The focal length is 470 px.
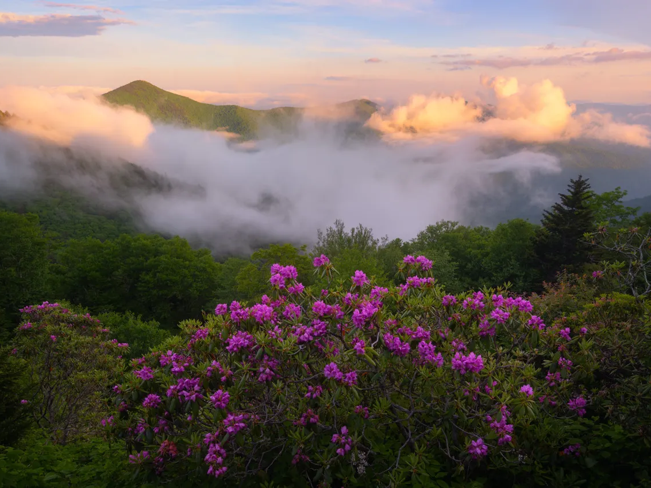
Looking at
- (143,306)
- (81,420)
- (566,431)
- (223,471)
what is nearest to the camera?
(223,471)

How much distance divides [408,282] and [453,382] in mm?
1651

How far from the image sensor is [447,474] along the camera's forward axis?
595 centimetres

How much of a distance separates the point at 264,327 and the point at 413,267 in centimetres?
268

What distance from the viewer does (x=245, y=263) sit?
52214 millimetres

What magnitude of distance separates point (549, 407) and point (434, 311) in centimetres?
198

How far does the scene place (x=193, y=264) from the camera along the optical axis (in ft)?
168

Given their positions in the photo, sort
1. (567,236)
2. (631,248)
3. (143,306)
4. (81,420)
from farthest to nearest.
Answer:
(143,306) → (567,236) → (81,420) → (631,248)

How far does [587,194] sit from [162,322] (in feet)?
139

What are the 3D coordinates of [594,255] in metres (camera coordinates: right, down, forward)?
(20.54, 0.87, 36.69)

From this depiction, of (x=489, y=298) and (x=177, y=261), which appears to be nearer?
(x=489, y=298)

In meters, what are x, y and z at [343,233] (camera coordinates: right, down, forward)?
(2.07, -1.17, 55.35)

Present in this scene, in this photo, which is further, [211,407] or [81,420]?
[81,420]

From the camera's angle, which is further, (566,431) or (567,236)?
(567,236)

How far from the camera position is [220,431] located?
5.20 m

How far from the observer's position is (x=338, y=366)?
5.54 m

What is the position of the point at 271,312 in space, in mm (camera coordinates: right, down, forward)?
(-703, 891, 6000)

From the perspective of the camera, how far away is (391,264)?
4860cm

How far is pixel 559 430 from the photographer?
5.88m

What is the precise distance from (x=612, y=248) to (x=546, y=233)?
1299 inches

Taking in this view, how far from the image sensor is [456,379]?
5735 millimetres

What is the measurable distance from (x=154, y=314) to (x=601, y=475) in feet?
157

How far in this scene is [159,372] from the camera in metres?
6.01
